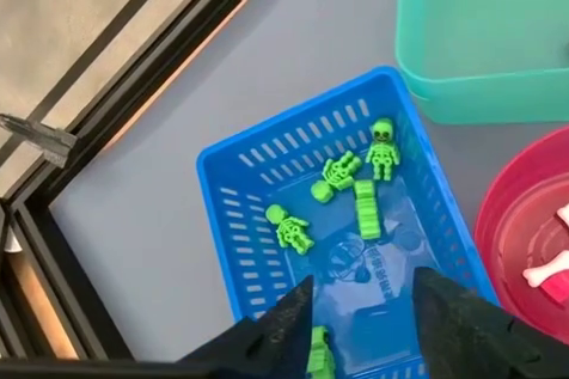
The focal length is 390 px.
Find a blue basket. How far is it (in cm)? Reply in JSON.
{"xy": [259, 167], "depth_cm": 22.5}
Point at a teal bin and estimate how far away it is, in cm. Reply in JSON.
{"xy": [520, 60], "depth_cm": 22.1}
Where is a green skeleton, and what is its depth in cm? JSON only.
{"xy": [381, 157], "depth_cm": 21.3}
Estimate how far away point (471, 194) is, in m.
0.217
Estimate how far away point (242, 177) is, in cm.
22.4
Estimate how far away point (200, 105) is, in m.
0.278
